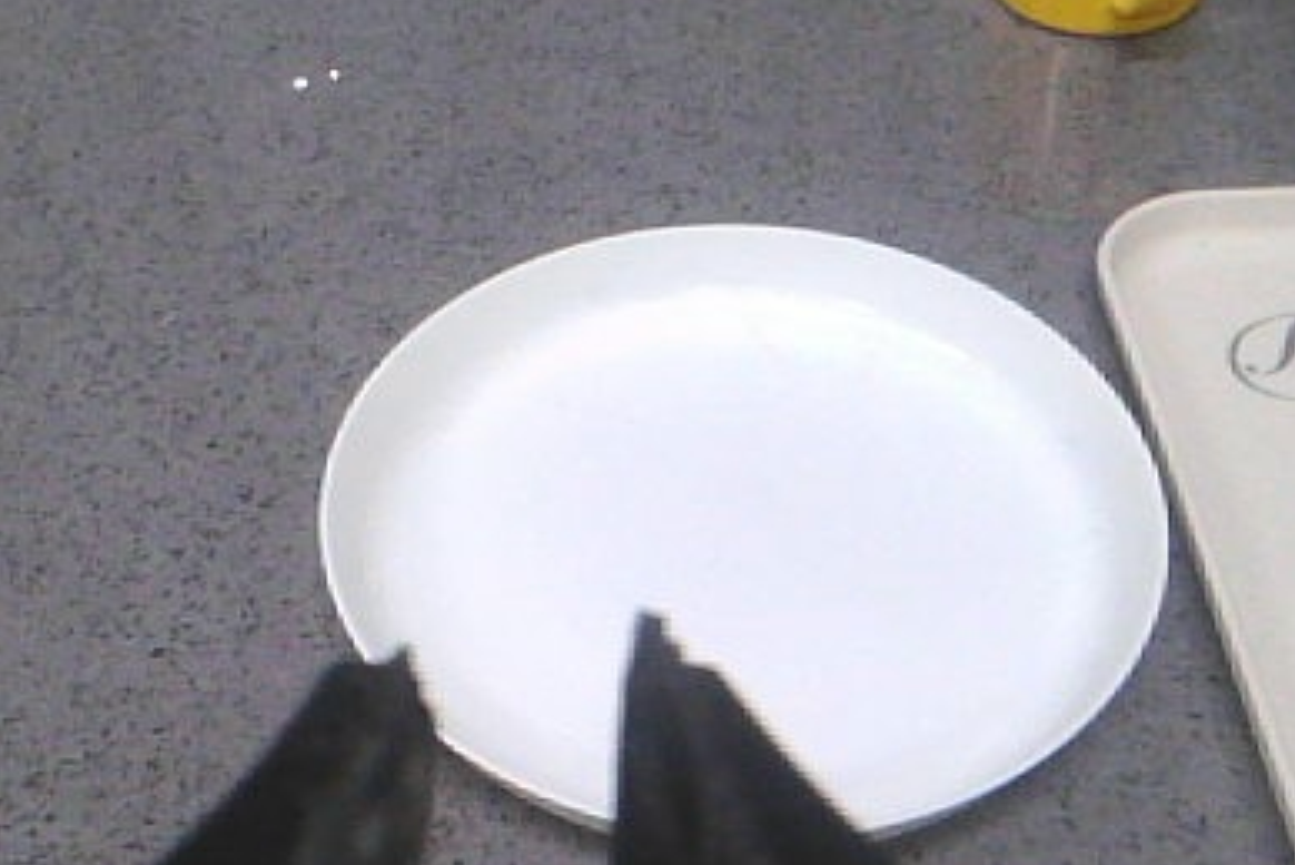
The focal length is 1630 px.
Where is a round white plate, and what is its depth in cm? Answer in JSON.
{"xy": [806, 445], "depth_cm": 40.0}
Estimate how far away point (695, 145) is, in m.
0.50
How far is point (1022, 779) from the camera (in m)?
0.33
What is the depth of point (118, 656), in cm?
36.6
